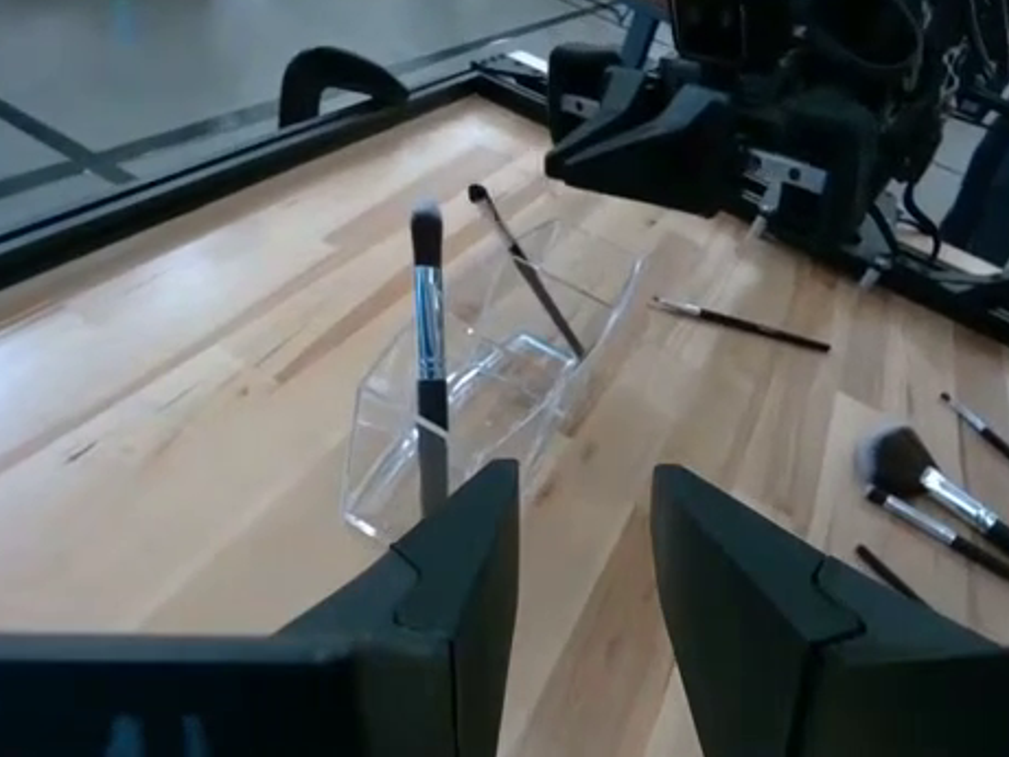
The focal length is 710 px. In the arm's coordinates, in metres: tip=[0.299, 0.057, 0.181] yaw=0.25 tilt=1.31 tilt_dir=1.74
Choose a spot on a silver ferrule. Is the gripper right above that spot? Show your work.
Silver ferrule: at (425, 274)
Going straight down, the gripper lands: below the picture
Offset right in the picture ≈ -0.036 m
Offset up in the picture ≈ 0.174 m
Picture right, in the arm's axes = (cos(yaw), sin(yaw)) = (cos(0.25), sin(0.25)) = (0.969, 0.247)
Picture up, in the arm's axes = (-sin(yaw), cos(yaw)) = (-0.247, 0.969)
Move = offset right × picture right + offset up × picture up = -0.036 × (0.969, 0.247) + 0.174 × (-0.247, 0.969) = (-0.078, 0.160) m
Target = tip + move = (0.299, 0.057) + (-0.078, 0.160) = (0.221, 0.217) m
Distance to move = √((-0.078)² + 0.160²) = 0.178 m
Lined up (within 0.02 m)? 0.178 ≥ 0.02, so no
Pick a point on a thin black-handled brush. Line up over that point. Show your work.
Thin black-handled brush: at (902, 471)
Going straight down, the gripper lands: below the picture
Offset right in the picture ≈ 0.260 m
Offset up in the picture ≈ 0.229 m
Picture right, in the arm's axes = (cos(yaw), sin(yaw)) = (cos(0.25), sin(0.25)) = (0.969, 0.247)
Picture up, in the arm's axes = (-sin(yaw), cos(yaw)) = (-0.247, 0.969)
Move = offset right × picture right + offset up × picture up = 0.260 × (0.969, 0.247) + 0.229 × (-0.247, 0.969) = (0.195, 0.286) m
Target = tip + move = (0.299, 0.057) + (0.195, 0.286) = (0.494, 0.343) m
Distance to move = √(0.195² + 0.286²) = 0.346 m
Already lined up (within 0.02 m)? 0.346 ≥ 0.02, so no
